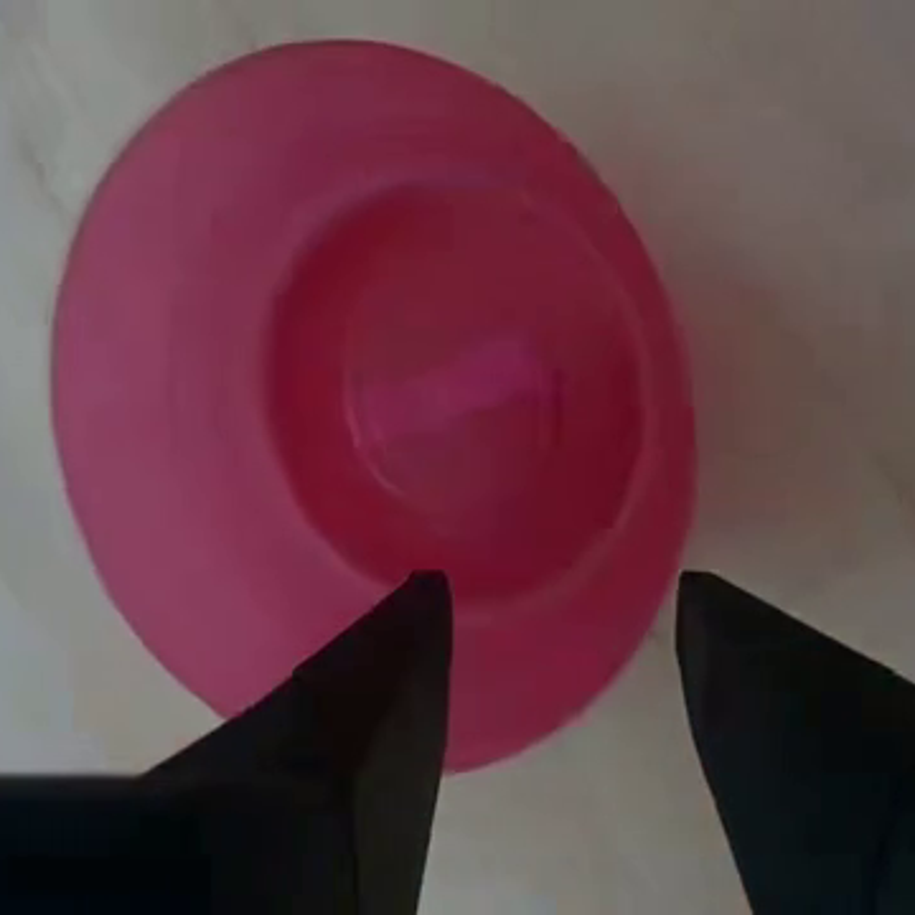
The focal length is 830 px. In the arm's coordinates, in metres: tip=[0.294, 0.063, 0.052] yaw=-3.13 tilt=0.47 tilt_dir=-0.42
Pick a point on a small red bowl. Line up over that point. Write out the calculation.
Small red bowl: at (369, 382)
Going straight down, the gripper lands at: (672, 523)
Error right in the picture ≈ -0.064 m
Error up in the picture ≈ 0.026 m
Picture right, in the arm's axes = (cos(yaw), sin(yaw)) = (cos(-3.13), sin(-3.13)) = (-1.000, -0.012)
Picture up, in the arm's axes = (-sin(yaw), cos(yaw)) = (0.012, -1.000)
Move = error right · picture right + error up · picture up = -0.064 · (-1.000, -0.012) + 0.026 · (0.012, -1.000) = (0.064, -0.025) m
Goal = tip + move = (0.294, 0.063) + (0.064, -0.025) = (0.358, 0.038) m
Distance to move = √(0.064² + (-0.025)²) = 0.069 m
Already lined up (within 0.02 m)? 0.069 ≥ 0.02, so no
